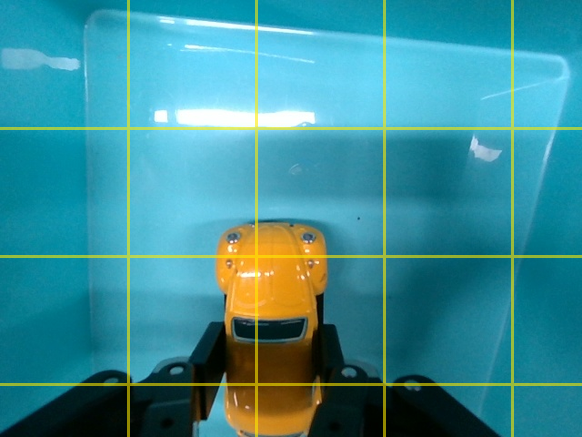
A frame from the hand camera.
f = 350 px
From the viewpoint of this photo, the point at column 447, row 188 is 17.3 centimeters away.
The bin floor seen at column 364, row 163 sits 17.2 centimeters from the camera.
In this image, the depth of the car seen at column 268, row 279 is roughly 13.7 centimeters.
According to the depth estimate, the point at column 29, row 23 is 13.1 centimeters from the camera.
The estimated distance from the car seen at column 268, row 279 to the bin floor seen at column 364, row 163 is 7.6 centimeters.
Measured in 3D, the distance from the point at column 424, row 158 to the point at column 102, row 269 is 17.5 centimeters.
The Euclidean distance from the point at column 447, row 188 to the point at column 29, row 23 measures 18.9 centimeters.
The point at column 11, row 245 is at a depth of 13.4 centimeters.
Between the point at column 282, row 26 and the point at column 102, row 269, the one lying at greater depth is the point at column 102, row 269.
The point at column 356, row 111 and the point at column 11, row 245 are 15.4 centimeters apart.
